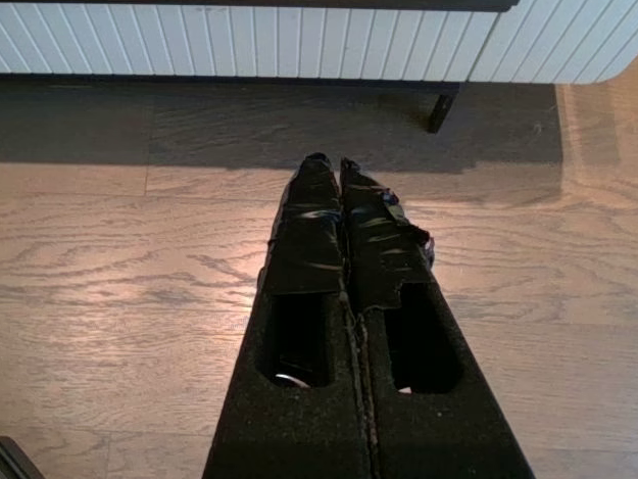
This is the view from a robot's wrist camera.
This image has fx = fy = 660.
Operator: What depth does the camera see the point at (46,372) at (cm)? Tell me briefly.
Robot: 67.8 cm or so.
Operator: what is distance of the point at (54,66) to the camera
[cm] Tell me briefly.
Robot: 64.5 cm, roughly.
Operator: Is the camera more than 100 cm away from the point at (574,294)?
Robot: nope
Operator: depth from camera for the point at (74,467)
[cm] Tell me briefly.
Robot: Somewhere near 65.1 cm.
